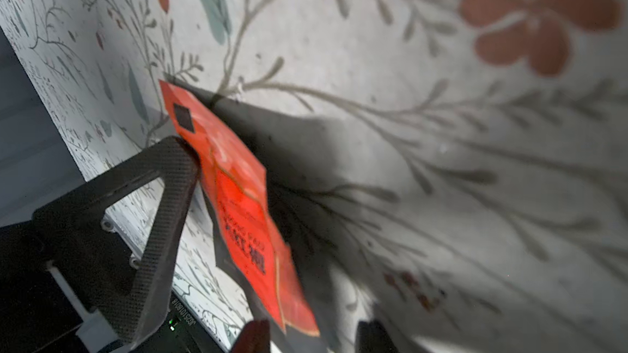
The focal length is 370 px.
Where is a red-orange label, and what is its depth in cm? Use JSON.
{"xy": [231, 170], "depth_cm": 10.4}
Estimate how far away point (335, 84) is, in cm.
6.7
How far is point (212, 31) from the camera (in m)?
0.090
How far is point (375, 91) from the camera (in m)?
0.061
